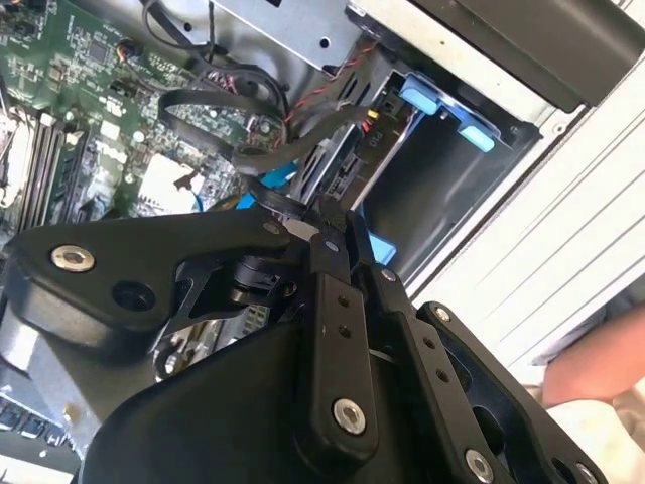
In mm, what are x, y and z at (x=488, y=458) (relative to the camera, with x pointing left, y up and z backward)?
(-28, -37, -67)

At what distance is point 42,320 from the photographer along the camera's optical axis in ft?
0.212

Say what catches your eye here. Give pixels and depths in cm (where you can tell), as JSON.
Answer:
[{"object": "black wire connector", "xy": [326, 214]}, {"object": "disk", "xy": [344, 164], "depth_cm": 19.3}]

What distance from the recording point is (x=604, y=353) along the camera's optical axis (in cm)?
58.8

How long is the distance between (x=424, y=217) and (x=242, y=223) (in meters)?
0.152

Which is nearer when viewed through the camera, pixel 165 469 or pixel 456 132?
pixel 165 469

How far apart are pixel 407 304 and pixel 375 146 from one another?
0.302 feet

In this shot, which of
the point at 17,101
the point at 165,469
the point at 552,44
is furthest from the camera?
the point at 17,101

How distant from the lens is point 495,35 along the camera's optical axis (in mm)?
143

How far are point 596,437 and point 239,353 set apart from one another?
69.7 centimetres

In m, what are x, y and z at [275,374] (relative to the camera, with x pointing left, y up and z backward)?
(0.009, -0.025, -0.075)

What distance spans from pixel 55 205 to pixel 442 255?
31.6 centimetres

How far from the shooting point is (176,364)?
0.394 metres

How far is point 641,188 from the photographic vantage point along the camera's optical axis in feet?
1.170

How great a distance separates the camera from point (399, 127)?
0.181 metres

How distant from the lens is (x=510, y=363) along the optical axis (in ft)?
1.575

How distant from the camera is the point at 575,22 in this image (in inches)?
5.56
